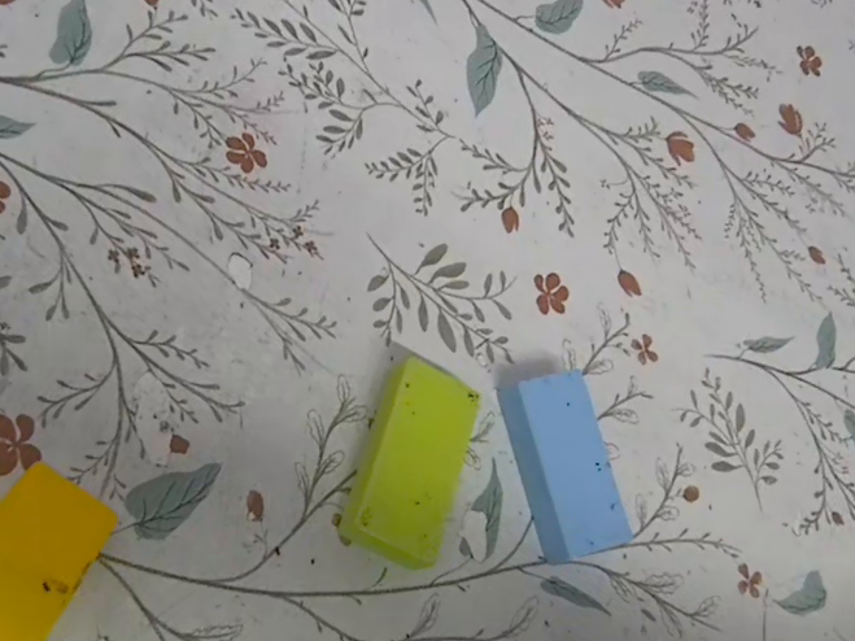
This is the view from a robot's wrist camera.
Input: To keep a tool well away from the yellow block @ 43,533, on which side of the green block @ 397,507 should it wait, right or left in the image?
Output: right
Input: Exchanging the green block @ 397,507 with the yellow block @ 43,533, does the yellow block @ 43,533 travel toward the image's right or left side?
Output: right
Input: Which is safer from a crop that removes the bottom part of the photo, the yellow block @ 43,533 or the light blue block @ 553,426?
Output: the light blue block
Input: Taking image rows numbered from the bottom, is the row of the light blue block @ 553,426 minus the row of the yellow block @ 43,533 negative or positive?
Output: positive
